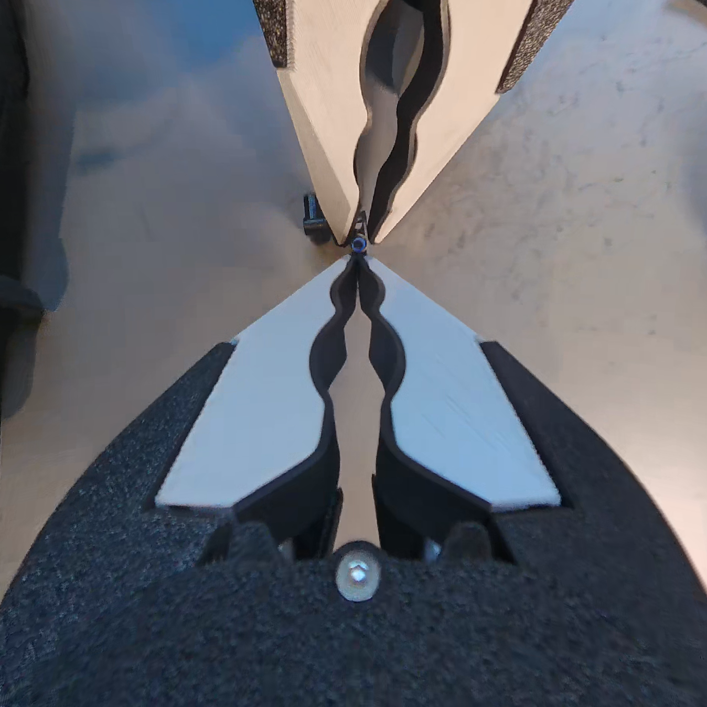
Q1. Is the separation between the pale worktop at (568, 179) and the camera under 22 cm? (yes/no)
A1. yes

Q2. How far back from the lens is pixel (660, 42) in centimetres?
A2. 14.7 cm

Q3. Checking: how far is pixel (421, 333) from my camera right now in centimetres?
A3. 9.8 cm

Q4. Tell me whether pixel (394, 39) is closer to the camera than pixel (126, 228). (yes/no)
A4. yes

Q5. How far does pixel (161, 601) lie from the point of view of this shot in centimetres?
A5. 5.4 cm

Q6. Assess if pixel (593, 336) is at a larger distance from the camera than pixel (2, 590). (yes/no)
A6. no

